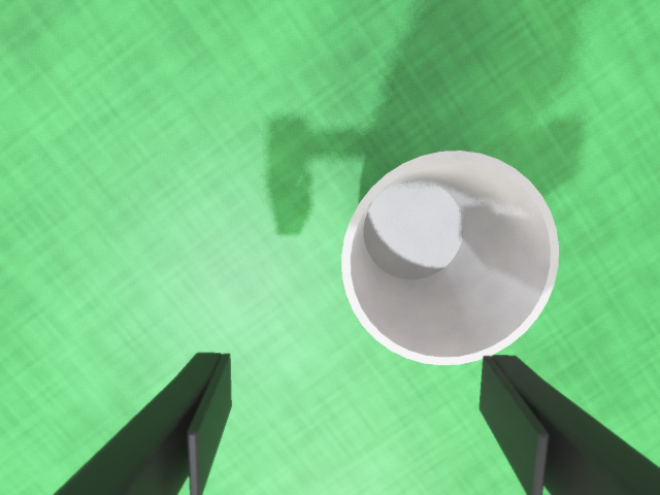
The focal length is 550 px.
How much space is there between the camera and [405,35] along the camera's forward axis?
25.2 cm

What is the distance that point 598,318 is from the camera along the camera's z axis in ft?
0.92

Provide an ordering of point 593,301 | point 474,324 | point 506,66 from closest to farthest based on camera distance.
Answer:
point 474,324, point 506,66, point 593,301

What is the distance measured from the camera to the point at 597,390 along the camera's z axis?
0.29m

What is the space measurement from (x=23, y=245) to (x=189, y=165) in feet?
0.29

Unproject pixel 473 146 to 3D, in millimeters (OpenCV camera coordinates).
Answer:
(69, -48, 262)

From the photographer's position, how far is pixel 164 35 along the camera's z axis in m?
0.25

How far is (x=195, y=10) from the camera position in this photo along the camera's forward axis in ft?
0.81

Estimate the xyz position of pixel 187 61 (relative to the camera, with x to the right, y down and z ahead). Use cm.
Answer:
(-6.5, -8.5, 25.0)

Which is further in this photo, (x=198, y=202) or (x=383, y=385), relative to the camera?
(x=383, y=385)

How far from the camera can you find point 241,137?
0.26m

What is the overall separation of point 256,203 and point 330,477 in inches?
5.91

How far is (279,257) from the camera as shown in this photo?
0.881ft

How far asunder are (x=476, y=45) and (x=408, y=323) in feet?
0.43

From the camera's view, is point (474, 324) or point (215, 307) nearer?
point (474, 324)

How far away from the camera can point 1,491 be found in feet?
0.94

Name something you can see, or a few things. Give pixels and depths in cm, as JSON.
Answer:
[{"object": "cup", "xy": [450, 258], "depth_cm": 26.8}]

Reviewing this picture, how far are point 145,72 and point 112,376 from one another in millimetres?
149
